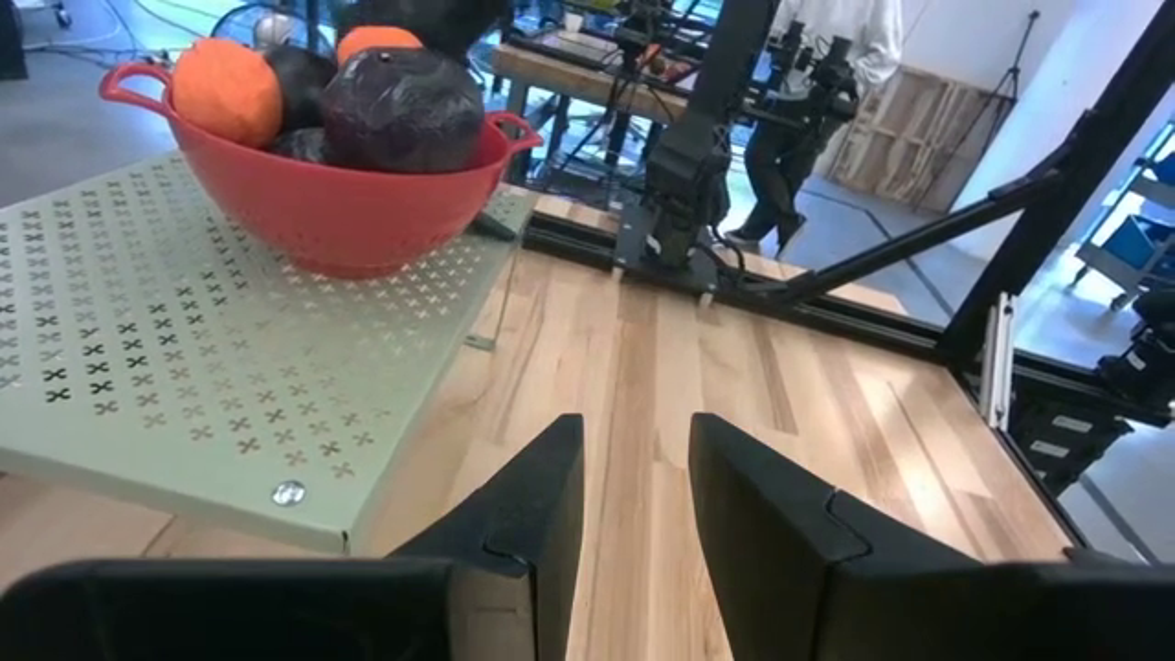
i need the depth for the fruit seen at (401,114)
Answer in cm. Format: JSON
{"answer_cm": 23.1}
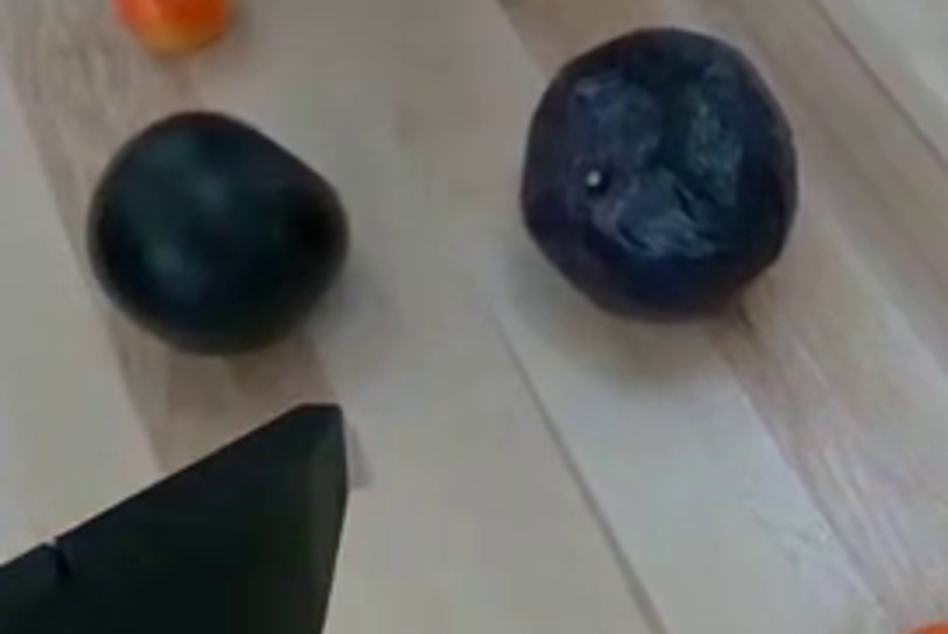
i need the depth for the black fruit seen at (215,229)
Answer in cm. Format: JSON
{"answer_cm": 24.6}
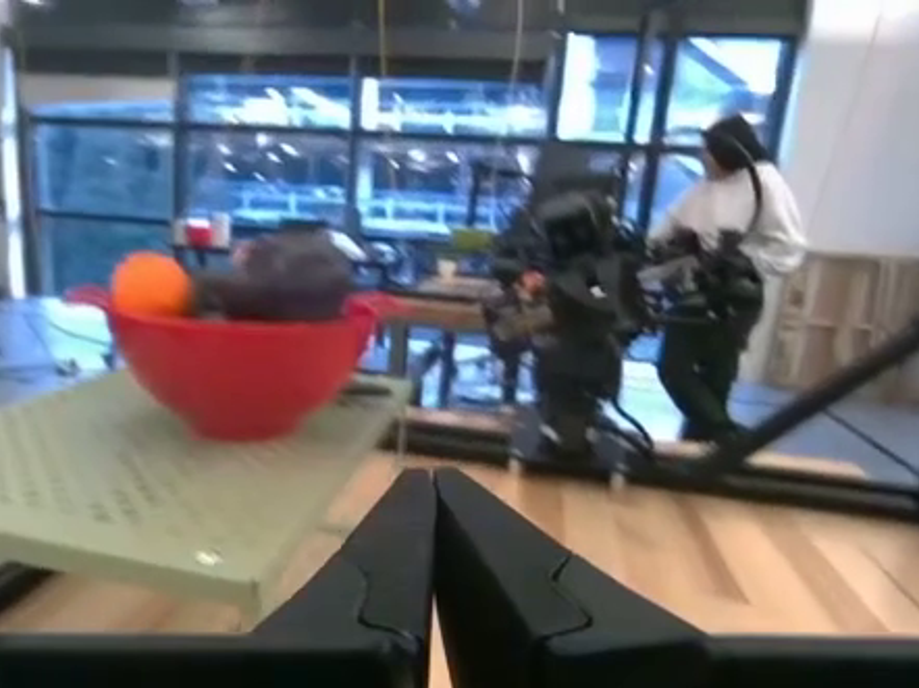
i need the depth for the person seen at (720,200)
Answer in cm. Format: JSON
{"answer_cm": 250.4}
